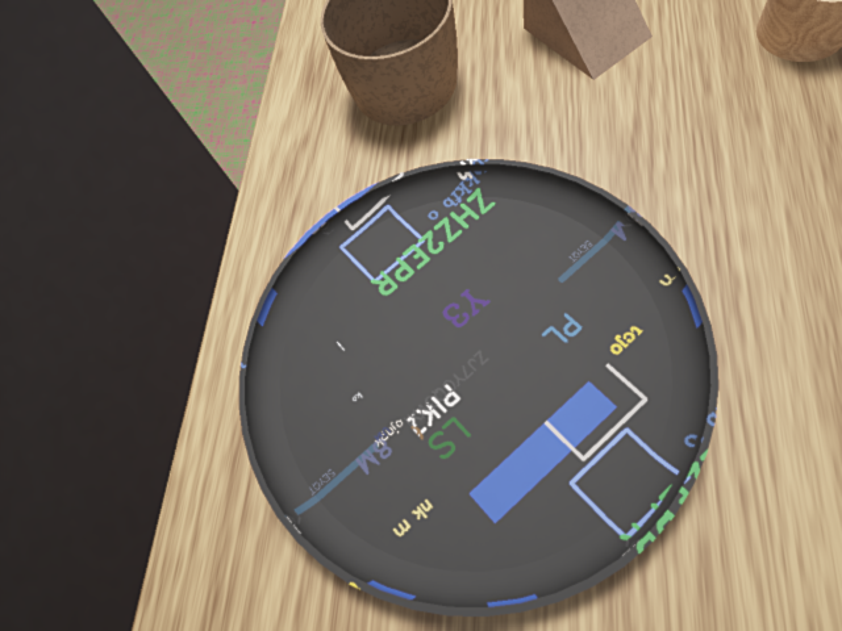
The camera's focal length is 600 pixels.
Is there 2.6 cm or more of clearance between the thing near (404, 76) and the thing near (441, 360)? Yes.
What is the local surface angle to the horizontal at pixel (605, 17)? Approx. 43°.
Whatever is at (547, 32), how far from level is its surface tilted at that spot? Approx. 90°.
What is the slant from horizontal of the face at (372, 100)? Approx. 85°.
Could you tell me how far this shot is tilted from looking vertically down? Approx. 26°.
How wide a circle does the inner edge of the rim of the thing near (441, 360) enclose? Approx. 20.4 cm.
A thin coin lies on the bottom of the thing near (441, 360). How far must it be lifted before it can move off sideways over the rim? Approx. 1.1 cm.
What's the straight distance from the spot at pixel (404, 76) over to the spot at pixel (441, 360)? Approx. 14.7 cm.
